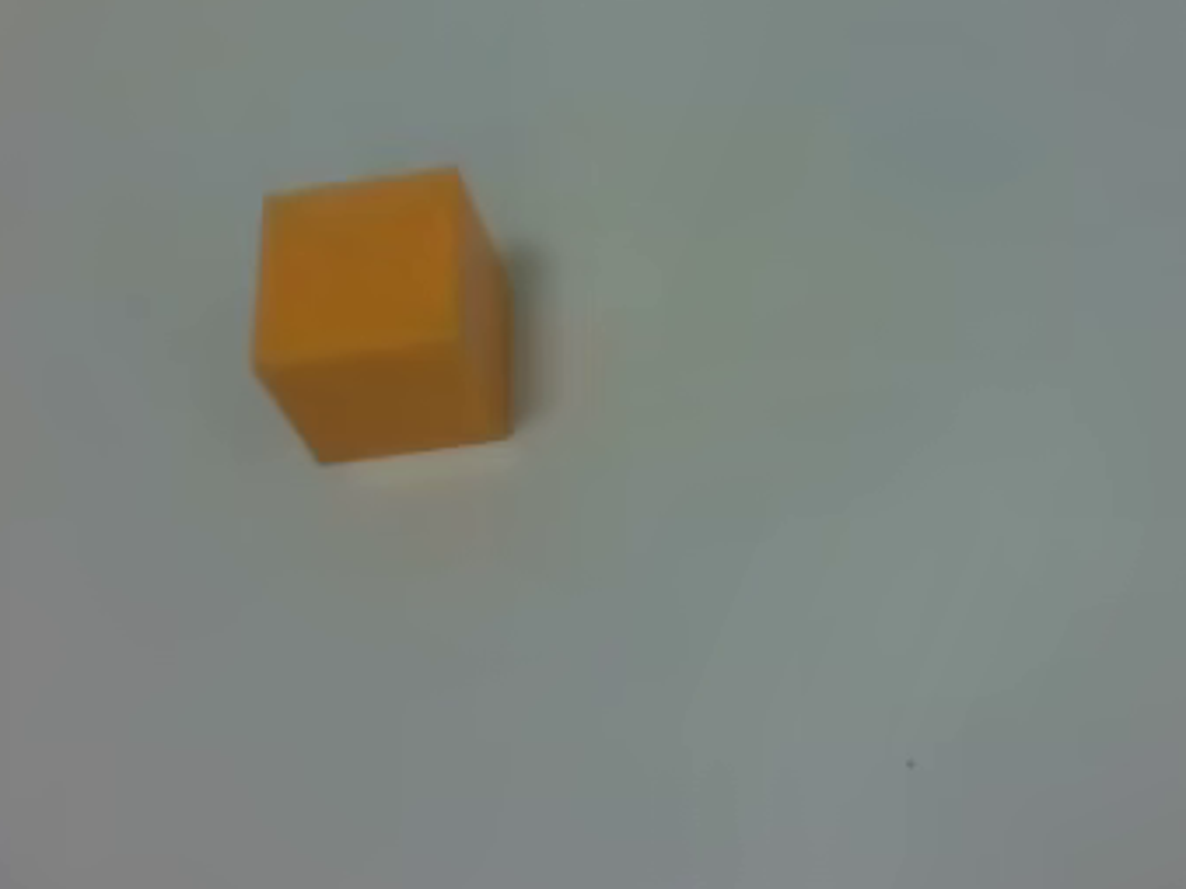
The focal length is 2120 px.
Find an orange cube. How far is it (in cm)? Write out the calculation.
Location: (383, 299)
Endpoints: (360, 185), (398, 451)
Apparent size = √((398 − 360)² + (451 − 185)²) = 269 px
Actual size ≈ 4.7 cm
Distance from the camera = focal length × actual size / apparent size = 2120 × 4.7 / 269 = 37.0 cm
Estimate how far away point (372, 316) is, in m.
0.346
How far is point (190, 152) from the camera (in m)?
0.423
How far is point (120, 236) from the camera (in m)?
0.413
